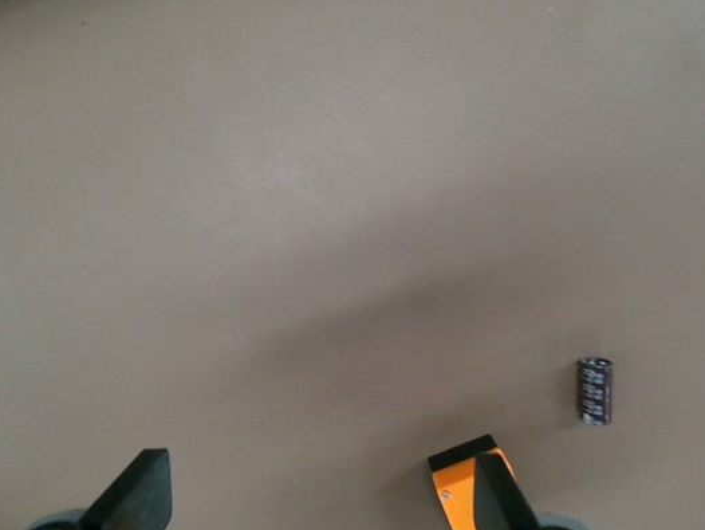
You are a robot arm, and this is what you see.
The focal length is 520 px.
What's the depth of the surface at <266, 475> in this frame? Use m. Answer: roughly 0.534 m
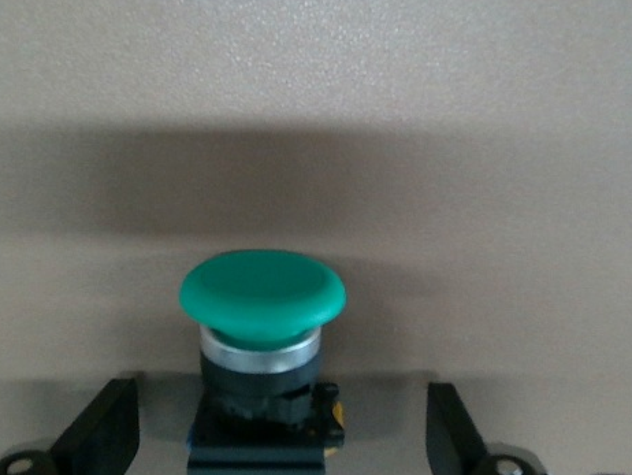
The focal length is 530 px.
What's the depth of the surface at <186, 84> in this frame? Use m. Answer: roughly 0.132 m
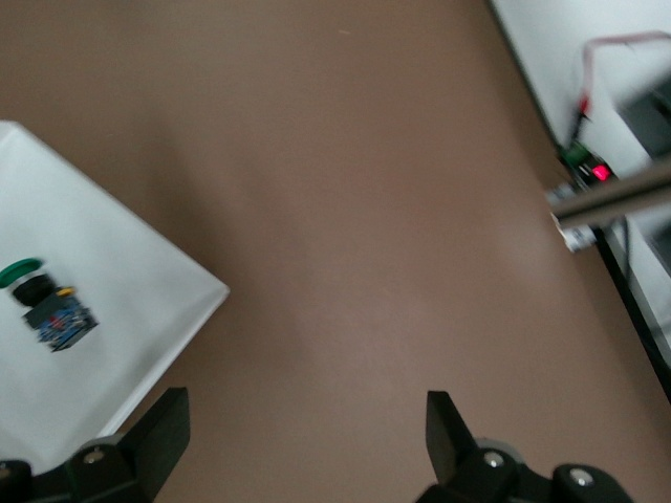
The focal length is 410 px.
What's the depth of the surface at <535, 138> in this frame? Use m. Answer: roughly 0.509 m
